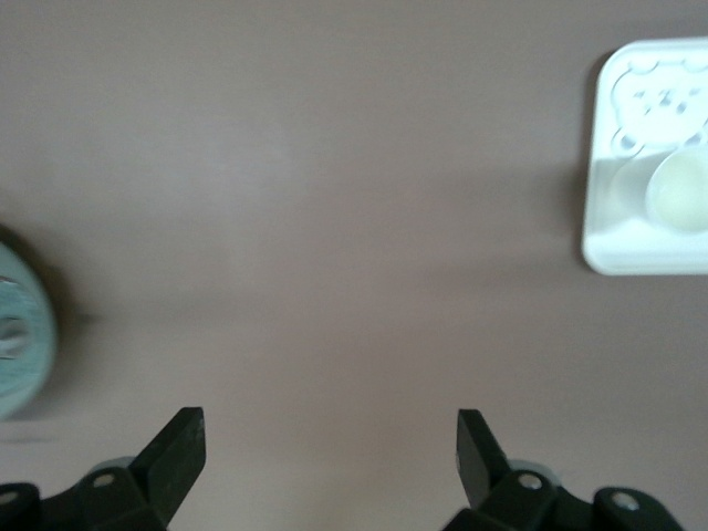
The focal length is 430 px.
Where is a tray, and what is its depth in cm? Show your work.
Pixel: (620, 238)
Edges: (645, 41), (645, 273)
Apparent size = 273 - 41 = 232 px
Physical size ≈ 22.4 cm
Depth = focal length · physical size / apparent size = 430 · 22.4 / 232 = 41.5 cm
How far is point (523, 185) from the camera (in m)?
0.44
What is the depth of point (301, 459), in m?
0.53
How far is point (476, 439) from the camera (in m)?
0.13
